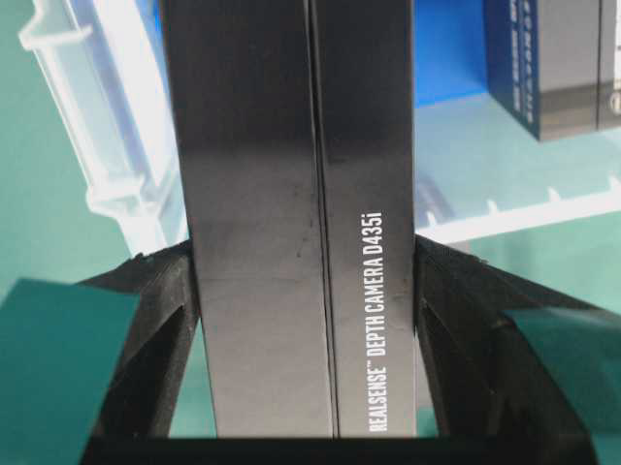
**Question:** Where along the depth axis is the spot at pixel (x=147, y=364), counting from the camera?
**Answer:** Approx. 13.5 cm.

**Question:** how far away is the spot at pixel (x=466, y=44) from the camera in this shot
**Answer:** Approx. 39.1 cm.

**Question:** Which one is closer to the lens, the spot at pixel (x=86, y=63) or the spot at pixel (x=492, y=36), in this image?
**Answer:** The spot at pixel (x=86, y=63).

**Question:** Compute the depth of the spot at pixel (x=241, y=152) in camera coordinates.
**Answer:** Approx. 14.5 cm.

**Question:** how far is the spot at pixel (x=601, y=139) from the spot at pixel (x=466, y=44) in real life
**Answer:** Approx. 10.6 cm.

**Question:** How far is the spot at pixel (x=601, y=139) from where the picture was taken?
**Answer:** Approx. 33.5 cm.

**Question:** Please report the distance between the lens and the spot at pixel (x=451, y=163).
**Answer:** Approx. 34.6 cm.

